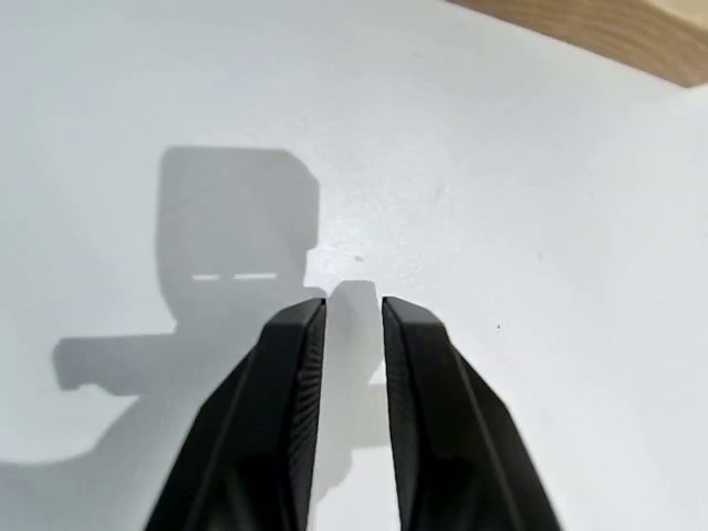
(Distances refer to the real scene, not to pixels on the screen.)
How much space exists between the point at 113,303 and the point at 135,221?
2.6 centimetres

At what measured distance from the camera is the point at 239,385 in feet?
0.210

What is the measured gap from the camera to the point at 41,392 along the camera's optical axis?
101mm

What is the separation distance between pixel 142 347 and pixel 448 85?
13.6 cm

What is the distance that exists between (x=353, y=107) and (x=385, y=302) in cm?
7.0

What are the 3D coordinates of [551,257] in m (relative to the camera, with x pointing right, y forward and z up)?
(0.078, 0.132, 0.011)

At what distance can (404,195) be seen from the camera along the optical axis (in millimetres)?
121

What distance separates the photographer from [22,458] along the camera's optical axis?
0.101 meters

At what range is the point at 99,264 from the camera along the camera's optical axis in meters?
0.103

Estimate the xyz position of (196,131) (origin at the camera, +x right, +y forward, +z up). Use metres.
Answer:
(-0.050, 0.108, 0.050)

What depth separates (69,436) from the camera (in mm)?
103

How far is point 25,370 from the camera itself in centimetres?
10.0

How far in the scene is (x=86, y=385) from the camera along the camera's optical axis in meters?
0.103

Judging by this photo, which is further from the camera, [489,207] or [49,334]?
[489,207]

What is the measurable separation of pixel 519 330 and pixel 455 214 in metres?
0.052

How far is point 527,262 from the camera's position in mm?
130

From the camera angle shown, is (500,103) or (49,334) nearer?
(49,334)

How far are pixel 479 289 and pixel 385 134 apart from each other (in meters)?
0.066

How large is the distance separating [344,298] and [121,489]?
0.309 feet

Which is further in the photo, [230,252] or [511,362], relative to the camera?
[511,362]

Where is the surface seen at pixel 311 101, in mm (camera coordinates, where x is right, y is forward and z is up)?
(-14, 113, 62)
